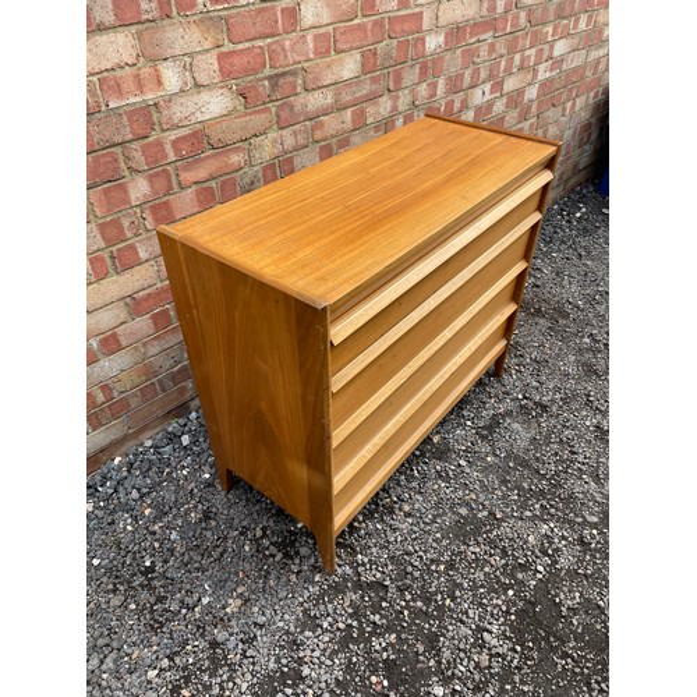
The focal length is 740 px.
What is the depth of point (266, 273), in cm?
138.2
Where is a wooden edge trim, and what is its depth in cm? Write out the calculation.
Location: (494, 128)
Edge pixels: (425, 113), (562, 144)
Apparent size = √((562 - 425)² + (144 - 113)²) = 140 px
Actual size ≈ 38.3 cm
Depth = focal length · actual size / apparent size = 740 · 38.3 / 140 = 202.4 cm
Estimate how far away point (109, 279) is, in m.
1.804
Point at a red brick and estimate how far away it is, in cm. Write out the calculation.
Location: (144, 84)
Edge pixels: (102, 92), (187, 74)
Apparent size = √((187 - 102)² + (92 - 74)²) = 87 px
Actual size ≈ 19.2 cm
Depth = focal length · actual size / apparent size = 740 · 19.2 / 87 = 163.3 cm
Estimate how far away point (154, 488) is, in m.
2.013
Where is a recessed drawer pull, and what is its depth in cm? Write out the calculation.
Location: (431, 261)
Edge pixels: (331, 336), (551, 174)
Apparent size = √((551 - 331)² + (336 - 174)²) = 273 px
Actual size ≈ 54.9 cm
Depth = focal length · actual size / apparent size = 740 · 54.9 / 273 = 148.8 cm
